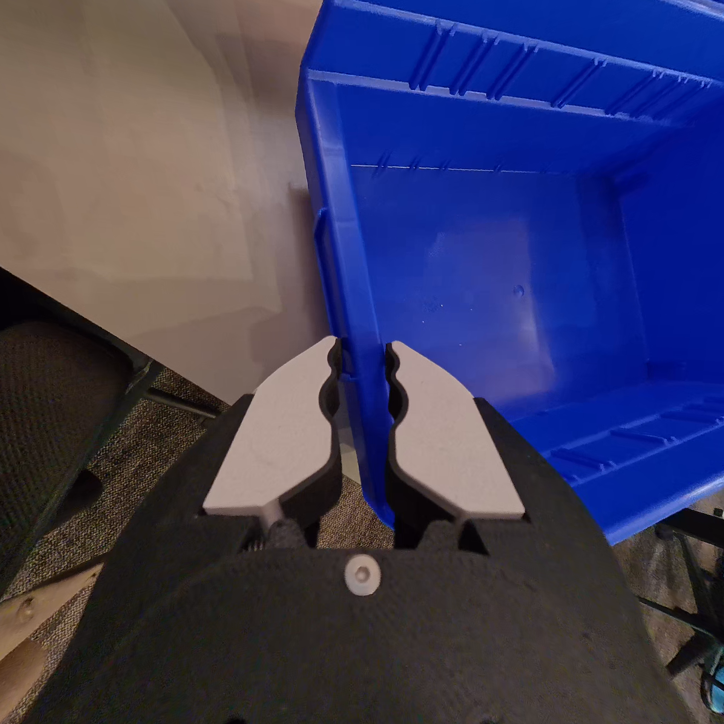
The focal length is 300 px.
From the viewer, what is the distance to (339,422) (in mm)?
182

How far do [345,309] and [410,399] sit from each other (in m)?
0.06

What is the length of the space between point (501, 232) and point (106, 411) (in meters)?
0.29

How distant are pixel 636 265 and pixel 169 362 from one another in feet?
1.19

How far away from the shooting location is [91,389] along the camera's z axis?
7.48 inches

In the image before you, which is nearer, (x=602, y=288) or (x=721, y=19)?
(x=721, y=19)

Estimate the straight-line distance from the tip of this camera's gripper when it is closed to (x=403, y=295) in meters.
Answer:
0.07

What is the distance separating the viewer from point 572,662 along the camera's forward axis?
1.63 inches

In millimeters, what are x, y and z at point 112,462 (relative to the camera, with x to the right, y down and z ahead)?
(-656, 263, 799)

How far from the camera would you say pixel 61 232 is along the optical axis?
145 millimetres

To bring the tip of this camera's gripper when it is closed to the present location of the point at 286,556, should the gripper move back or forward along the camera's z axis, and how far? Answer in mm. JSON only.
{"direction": "back", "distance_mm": 93}

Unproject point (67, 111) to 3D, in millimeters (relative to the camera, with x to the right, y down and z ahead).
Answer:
(-144, -122, 148)

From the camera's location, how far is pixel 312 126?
5.15 inches

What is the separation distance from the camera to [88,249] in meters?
0.15

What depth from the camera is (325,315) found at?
18.3cm

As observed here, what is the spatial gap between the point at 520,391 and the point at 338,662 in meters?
0.22

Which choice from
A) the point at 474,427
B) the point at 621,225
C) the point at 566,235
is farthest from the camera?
the point at 621,225

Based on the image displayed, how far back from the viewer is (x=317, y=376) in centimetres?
10.3

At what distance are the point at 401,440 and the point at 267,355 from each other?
11.4 cm

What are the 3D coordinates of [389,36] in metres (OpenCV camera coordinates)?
(0.011, -0.134, 0.125)

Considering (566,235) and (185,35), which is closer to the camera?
(185,35)

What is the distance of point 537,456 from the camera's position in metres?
0.08

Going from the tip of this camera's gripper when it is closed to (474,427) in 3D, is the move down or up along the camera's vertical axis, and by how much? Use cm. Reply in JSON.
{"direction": "down", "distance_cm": 2.6}

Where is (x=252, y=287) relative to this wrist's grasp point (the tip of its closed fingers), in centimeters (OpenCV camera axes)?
(-6.2, -3.4, 2.6)

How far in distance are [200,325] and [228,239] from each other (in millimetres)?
51

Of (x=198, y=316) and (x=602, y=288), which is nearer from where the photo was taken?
(x=198, y=316)

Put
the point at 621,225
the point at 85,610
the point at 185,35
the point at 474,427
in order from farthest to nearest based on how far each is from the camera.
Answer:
the point at 621,225, the point at 185,35, the point at 474,427, the point at 85,610
